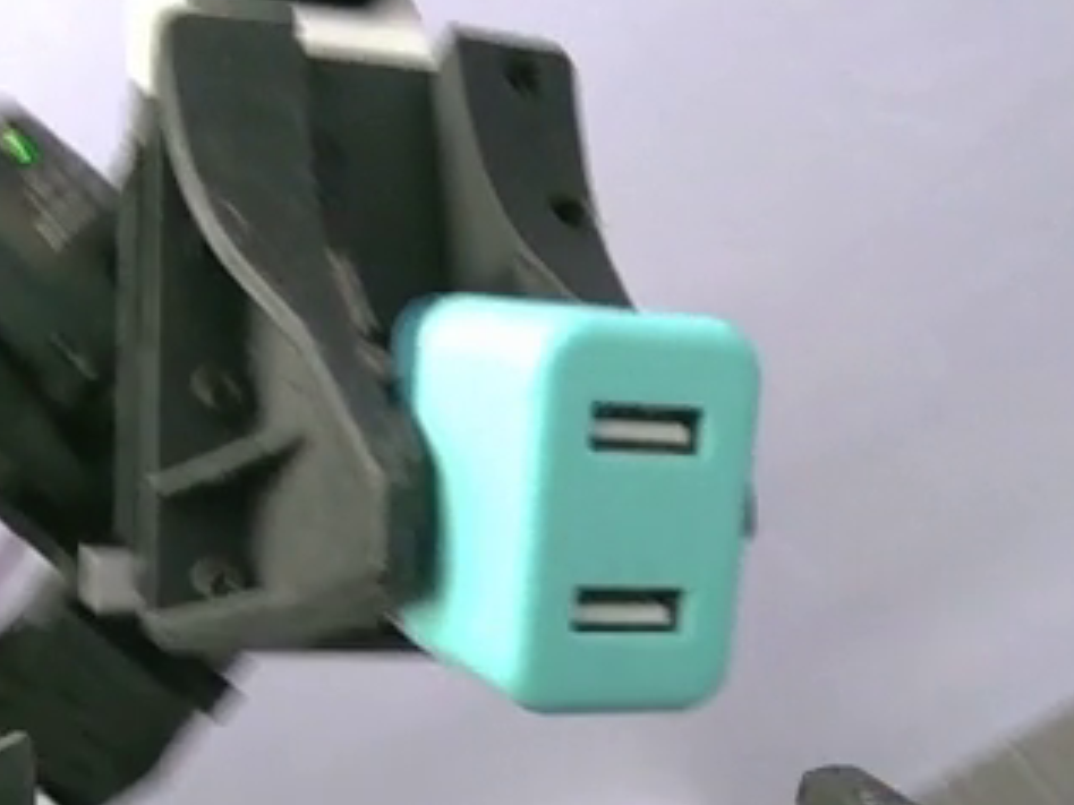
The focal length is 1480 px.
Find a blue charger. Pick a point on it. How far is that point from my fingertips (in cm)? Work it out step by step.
Where the fingertips would meet: at (409, 789), depth ≈ 14.9 cm
Blue charger: at (586, 405), depth ≈ 14.1 cm
Ahead = object depth - fingertip depth = 14.1 - 14.9 = -0.8 cm
Right of the fingertips ≈ 1.7 cm
Down from the fingertips ≈ -3.8 cm
Total distance = √(ahead² + right² + down²) = √((-0.8)² + 1.7² + (-3.8)²) = 4.2 cm
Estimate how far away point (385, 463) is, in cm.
16.5
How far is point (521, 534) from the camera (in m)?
0.14
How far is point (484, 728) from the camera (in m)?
0.76
